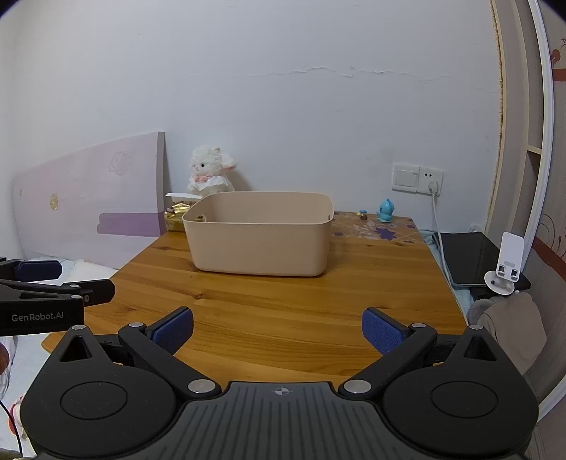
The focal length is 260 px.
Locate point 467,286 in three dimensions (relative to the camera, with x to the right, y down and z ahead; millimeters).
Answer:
(465, 98, 545)

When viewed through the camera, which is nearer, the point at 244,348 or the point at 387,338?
the point at 387,338

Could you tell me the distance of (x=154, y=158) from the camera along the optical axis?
2.736 ft

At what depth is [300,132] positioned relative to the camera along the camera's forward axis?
77.3cm

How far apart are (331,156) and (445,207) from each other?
0.431 meters

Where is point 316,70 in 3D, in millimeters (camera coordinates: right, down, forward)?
(103, -542, 672)

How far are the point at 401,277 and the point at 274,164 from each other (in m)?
0.542

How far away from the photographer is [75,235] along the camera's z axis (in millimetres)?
1031

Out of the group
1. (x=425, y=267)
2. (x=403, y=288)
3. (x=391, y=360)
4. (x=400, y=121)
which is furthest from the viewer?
(x=400, y=121)

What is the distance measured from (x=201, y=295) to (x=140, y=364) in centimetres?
41.9

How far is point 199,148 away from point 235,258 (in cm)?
45.8

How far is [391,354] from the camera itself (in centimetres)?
7.1

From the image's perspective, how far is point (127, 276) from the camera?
52.4 cm

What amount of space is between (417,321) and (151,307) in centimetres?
47.0

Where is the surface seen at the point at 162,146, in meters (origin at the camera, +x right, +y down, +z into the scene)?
(-0.443, -0.373, 0.850)

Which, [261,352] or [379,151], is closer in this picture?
[261,352]

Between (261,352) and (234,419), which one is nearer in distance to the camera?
(234,419)

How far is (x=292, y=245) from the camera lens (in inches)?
18.60

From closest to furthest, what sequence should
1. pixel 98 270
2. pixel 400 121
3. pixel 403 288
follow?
pixel 403 288 < pixel 400 121 < pixel 98 270

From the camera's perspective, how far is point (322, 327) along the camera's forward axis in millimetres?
396

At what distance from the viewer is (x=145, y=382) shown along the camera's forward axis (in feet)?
0.175

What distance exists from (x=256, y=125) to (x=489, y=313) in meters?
0.851

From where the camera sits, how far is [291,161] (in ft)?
2.693
